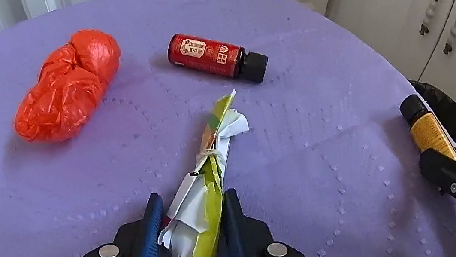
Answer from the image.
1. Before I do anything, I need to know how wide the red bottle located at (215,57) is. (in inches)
0.9 in
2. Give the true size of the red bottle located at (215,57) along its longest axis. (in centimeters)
7.0 cm
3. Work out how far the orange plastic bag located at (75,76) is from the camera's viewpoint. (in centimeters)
13.8 cm
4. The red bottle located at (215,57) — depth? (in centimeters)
17.6 cm
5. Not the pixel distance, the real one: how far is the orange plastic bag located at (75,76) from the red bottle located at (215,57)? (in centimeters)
9.4 cm
